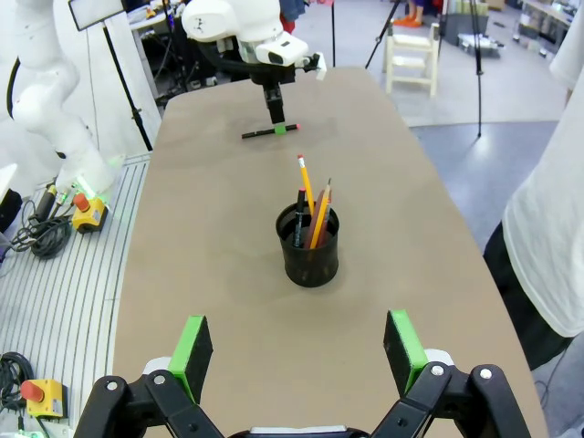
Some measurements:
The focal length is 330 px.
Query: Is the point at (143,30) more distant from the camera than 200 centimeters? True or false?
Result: true
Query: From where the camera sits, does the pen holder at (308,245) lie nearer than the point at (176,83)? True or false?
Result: true
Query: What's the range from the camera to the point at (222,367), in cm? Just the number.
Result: 41.6
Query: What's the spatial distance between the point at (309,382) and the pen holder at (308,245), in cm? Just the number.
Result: 18.4
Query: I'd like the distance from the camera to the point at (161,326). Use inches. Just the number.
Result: 18.2
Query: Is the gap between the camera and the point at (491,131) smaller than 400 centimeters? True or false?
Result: true
